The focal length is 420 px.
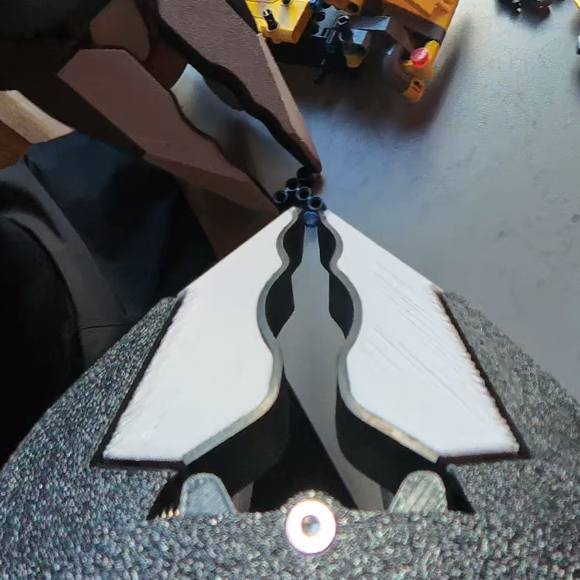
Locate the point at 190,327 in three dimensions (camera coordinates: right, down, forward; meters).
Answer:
(-0.020, 0.007, 0.089)

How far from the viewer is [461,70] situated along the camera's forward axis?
0.644 feet

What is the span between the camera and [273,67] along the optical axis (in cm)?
17.7

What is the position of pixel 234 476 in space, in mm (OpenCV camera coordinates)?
(-8, 31, 73)

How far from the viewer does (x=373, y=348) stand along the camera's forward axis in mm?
83

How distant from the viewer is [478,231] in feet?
0.56

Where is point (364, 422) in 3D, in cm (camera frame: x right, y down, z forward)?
(1.3, 2.2, 7.0)

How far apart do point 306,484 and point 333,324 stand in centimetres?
6.1

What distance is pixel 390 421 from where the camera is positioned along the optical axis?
0.07 metres

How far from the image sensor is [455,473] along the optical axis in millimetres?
63

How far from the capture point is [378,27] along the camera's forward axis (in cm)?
17.7

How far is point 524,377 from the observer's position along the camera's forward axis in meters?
0.08

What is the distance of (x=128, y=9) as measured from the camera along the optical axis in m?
0.17
